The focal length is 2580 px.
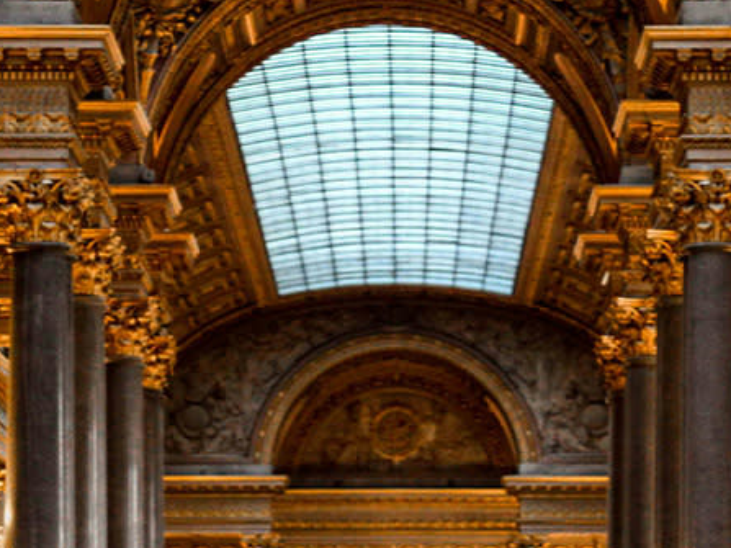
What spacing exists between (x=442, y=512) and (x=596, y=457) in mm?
4000

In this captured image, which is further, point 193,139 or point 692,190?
point 193,139

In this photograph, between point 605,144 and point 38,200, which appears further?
point 605,144

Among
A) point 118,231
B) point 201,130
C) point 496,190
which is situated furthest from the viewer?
point 496,190

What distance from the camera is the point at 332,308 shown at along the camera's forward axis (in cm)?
5491

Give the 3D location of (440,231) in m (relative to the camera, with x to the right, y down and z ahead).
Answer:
(1.53, -0.86, 52.28)

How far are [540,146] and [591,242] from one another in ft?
41.8

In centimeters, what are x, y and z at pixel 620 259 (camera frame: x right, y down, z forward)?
(310, -18, 3122)

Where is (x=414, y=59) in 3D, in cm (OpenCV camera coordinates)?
(80, -350, 4206)

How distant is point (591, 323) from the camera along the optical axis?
53503mm

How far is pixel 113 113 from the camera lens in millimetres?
24798

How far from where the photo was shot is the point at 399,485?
56.7 m

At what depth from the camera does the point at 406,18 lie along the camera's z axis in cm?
3460

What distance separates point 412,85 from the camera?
43717mm

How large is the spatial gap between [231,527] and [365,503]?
12.6 ft

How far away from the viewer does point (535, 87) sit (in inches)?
1645

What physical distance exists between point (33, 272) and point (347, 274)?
104 feet

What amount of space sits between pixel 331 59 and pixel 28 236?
19328 millimetres

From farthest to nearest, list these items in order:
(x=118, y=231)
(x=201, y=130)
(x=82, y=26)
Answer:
(x=201, y=130), (x=118, y=231), (x=82, y=26)

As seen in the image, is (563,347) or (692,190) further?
(563,347)

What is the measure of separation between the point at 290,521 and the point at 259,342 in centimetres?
424

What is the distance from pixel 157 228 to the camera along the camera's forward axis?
31.6m

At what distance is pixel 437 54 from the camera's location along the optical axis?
41622 millimetres
